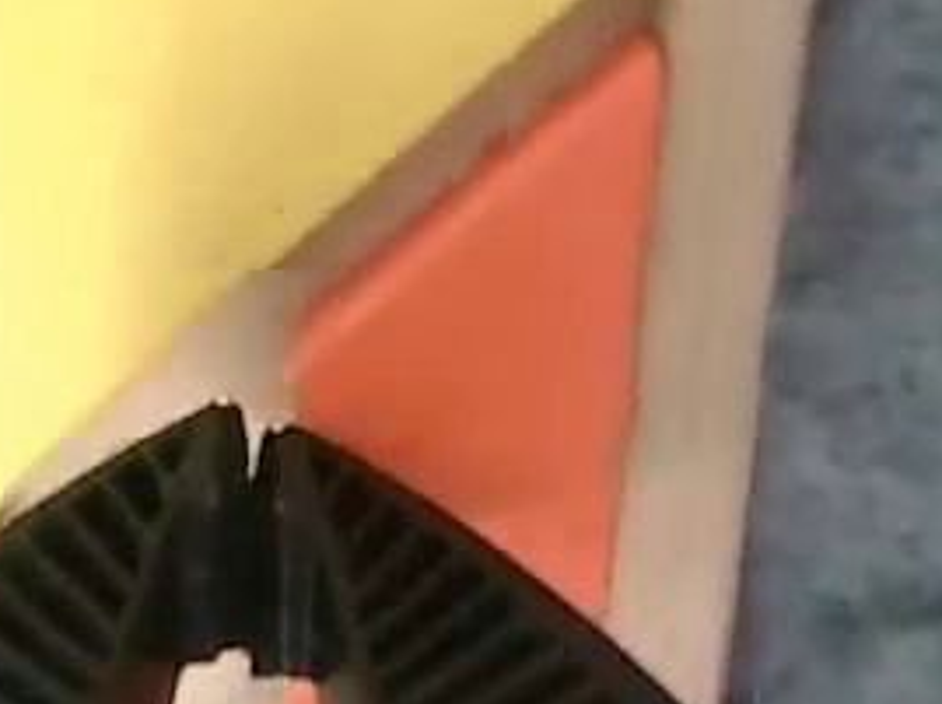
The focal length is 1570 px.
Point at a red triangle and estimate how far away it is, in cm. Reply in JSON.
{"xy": [467, 362], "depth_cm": 12.1}
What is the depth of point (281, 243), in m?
0.119
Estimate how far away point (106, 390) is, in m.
0.123
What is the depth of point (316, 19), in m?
0.113
